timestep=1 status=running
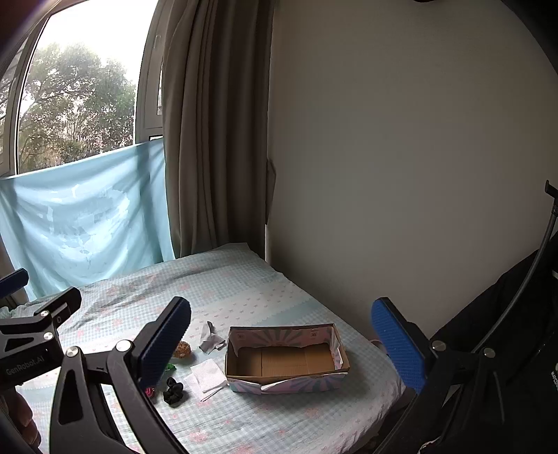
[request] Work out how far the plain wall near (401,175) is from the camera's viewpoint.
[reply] approximately 57 cm
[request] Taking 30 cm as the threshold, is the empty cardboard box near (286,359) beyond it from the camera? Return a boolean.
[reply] true
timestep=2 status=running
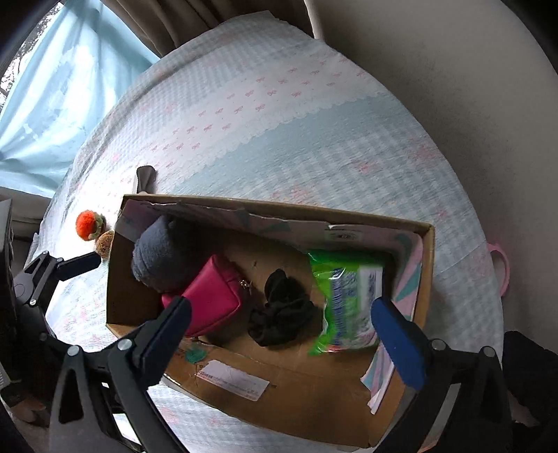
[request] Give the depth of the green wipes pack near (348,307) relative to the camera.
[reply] approximately 16 cm
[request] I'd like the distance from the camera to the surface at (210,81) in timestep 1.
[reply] approximately 81 cm
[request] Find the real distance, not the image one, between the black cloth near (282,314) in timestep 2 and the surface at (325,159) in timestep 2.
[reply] approximately 18 cm
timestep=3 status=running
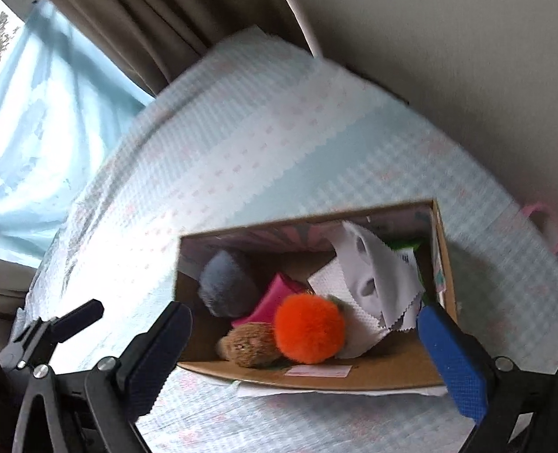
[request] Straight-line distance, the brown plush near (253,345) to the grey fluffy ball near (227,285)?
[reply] approximately 8 cm
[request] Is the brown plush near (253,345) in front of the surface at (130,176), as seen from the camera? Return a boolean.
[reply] true
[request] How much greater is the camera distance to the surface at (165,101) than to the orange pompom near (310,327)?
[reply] approximately 39 cm
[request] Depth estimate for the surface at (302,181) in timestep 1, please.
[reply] approximately 94 cm
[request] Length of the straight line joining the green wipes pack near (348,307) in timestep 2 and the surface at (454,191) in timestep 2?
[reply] approximately 20 cm
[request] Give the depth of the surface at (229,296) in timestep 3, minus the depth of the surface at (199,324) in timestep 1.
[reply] -38 cm
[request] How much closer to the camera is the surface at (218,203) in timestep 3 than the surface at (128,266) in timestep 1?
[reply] 56 cm
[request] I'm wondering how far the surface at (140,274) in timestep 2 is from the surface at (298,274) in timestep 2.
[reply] approximately 17 cm
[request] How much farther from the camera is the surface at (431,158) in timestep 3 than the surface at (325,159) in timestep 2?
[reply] 9 cm
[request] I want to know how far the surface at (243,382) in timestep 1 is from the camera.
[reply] approximately 42 cm
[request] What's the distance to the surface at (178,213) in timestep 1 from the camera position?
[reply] approximately 97 cm
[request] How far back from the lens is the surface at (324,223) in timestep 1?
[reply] approximately 88 cm
